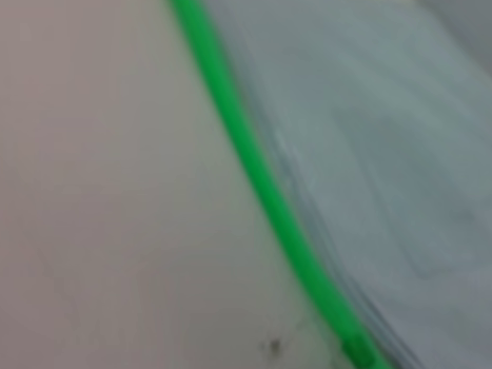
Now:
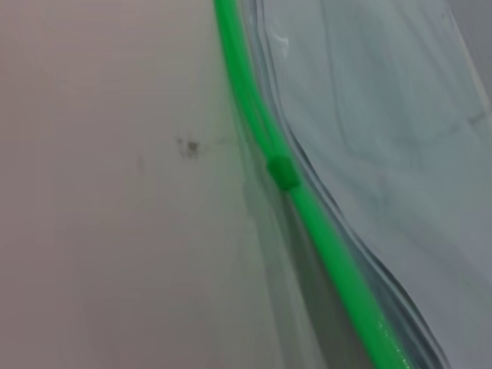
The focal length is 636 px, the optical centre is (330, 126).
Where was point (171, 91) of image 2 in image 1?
[240, 300]
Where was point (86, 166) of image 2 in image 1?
out of view
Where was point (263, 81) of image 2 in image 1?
[319, 243]
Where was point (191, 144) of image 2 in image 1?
[273, 344]
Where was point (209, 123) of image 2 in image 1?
[282, 314]
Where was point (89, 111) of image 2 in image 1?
[177, 360]
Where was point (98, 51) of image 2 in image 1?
[169, 297]
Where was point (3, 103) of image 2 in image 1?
out of view
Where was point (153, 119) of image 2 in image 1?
[233, 338]
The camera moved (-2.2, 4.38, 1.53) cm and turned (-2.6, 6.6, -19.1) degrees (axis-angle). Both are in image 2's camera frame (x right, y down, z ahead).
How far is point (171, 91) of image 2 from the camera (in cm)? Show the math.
Match in image 1: (240, 300)
Lens distortion: small
With the camera's turn undone = (240, 300) rotated by (2.6, -6.6, 19.1) degrees = (118, 222)
Disparity in y = 222 - 91 = 131 px
Pixels from centre = 222 - 126 = 96 px
Depth = (focal length * move down - pixels from centre * move ahead) / disparity = (636 * 4.38 - 96 * 1.53) / 131 = (2785.68 - 146.88) / 131 = 2638.8 / 131 = 20.1 cm
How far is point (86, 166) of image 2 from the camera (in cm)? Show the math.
Match in image 1: out of view, so can't triangulate
Estimated depth: about 16.8 cm
